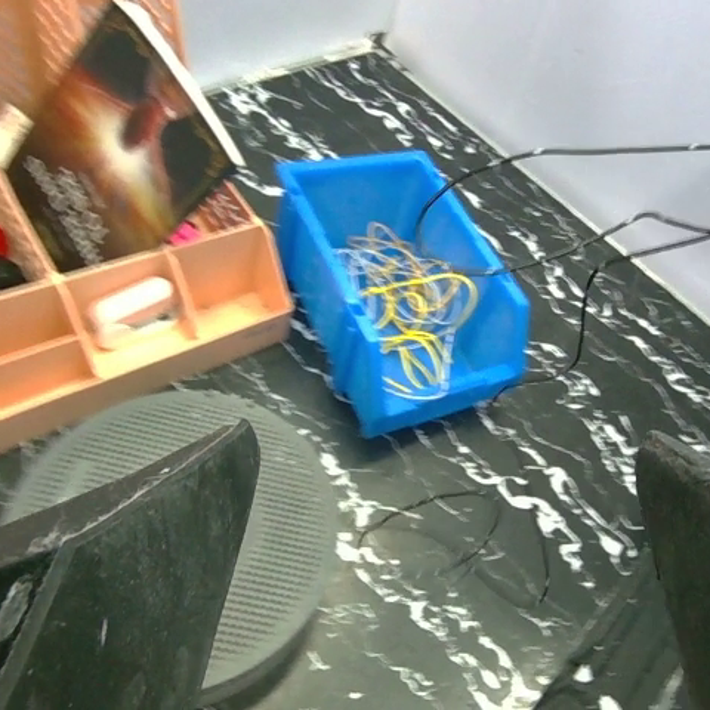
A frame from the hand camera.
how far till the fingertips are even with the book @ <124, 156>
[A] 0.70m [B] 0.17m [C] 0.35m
[C]
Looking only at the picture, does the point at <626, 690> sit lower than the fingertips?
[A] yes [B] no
[A]
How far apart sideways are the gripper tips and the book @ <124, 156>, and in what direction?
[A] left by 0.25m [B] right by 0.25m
[A]
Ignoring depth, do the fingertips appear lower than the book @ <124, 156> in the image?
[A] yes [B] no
[A]
